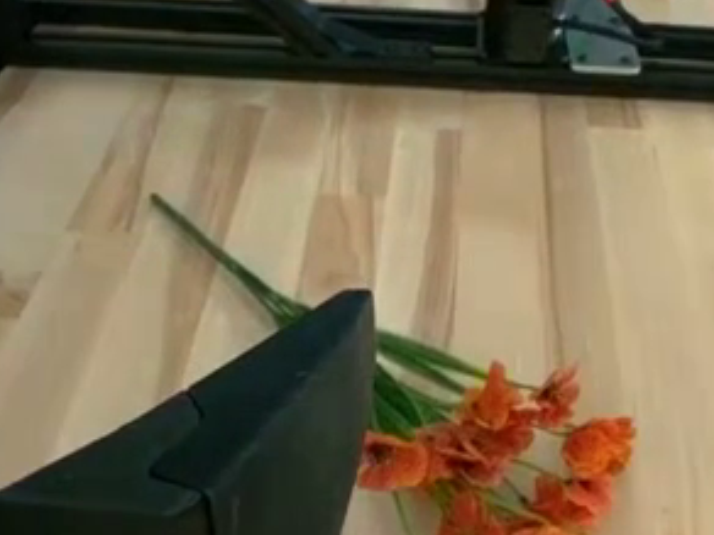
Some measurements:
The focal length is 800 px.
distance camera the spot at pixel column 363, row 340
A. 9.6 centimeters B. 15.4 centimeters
A.
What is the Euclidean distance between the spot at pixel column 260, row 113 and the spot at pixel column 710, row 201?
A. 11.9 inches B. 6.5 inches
A.
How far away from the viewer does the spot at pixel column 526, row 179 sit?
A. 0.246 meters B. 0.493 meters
B.
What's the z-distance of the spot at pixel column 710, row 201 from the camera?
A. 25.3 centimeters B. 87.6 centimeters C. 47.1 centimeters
C.
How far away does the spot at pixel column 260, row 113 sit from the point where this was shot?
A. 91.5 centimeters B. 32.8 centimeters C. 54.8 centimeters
C.
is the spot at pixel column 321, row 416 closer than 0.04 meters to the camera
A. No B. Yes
A.
